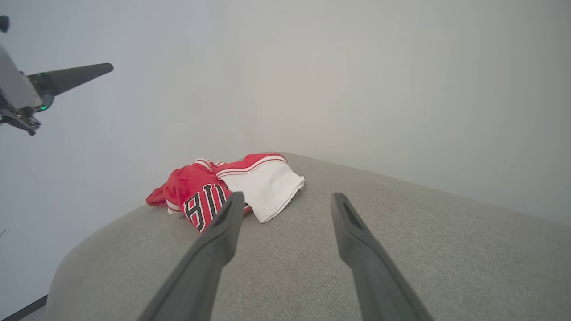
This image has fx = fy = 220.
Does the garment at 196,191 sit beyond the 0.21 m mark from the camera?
Yes
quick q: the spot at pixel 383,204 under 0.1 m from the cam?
No
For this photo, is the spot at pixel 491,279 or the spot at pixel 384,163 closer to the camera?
It looks like the spot at pixel 491,279 is nearer.
